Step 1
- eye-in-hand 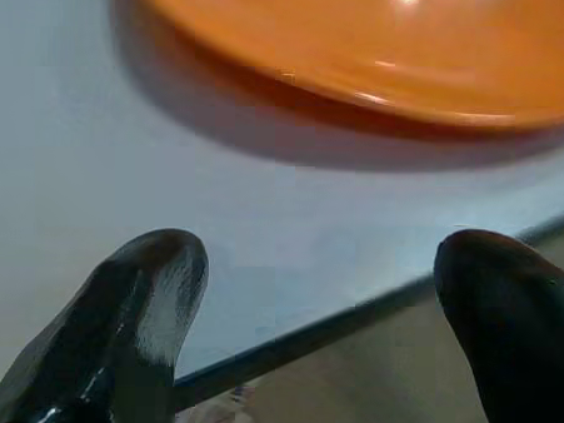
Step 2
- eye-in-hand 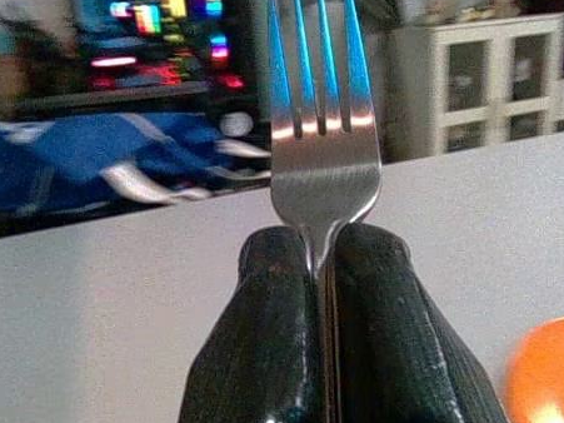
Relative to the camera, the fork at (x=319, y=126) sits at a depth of 12.5 centimetres.
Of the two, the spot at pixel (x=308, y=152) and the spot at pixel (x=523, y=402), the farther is the spot at pixel (x=523, y=402).
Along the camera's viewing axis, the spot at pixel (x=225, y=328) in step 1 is 11.0 centimetres out.
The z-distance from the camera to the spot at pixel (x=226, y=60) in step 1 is 16.3 centimetres.
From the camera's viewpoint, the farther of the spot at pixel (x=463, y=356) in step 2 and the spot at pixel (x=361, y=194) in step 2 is the spot at pixel (x=361, y=194) in step 2.
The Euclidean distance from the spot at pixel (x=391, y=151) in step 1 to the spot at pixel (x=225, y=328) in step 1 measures 7.6 centimetres.
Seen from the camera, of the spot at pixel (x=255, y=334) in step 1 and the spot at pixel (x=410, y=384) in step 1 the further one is the spot at pixel (x=410, y=384) in step 1.
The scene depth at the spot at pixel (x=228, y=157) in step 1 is 14.0 centimetres.
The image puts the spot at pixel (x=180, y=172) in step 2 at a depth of 82.9 centimetres.
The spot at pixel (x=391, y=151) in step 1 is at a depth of 15.3 centimetres.
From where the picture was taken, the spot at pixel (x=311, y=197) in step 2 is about 11.6 centimetres away.
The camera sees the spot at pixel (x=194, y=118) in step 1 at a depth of 14.7 centimetres.
